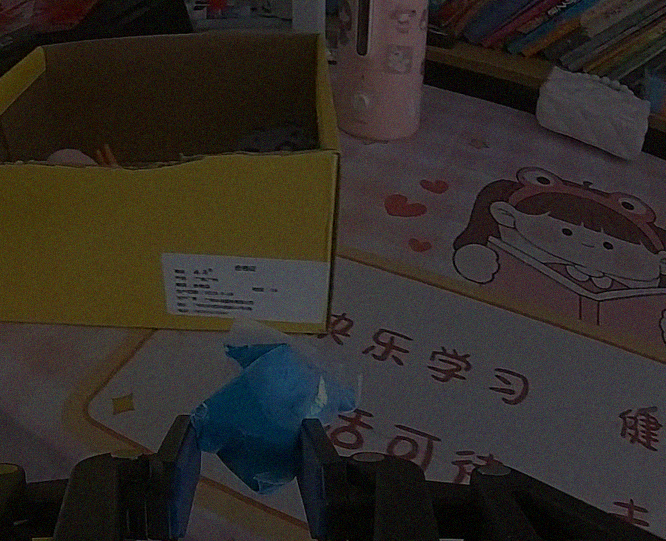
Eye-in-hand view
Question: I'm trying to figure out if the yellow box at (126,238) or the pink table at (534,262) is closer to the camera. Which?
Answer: the yellow box

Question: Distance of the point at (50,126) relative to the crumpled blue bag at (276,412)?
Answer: 41.5 centimetres

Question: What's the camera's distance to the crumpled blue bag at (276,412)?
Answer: 13.8 centimetres

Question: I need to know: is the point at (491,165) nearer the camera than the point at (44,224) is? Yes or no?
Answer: no

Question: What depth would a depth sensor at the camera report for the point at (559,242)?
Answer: 42.8 centimetres

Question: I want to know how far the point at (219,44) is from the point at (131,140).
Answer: 11.7 centimetres

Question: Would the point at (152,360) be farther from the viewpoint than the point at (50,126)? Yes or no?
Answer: no

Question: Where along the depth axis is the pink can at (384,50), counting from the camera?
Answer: 48.3 centimetres

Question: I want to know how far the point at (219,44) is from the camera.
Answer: 42.3 centimetres

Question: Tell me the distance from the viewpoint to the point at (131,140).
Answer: 46.8 centimetres

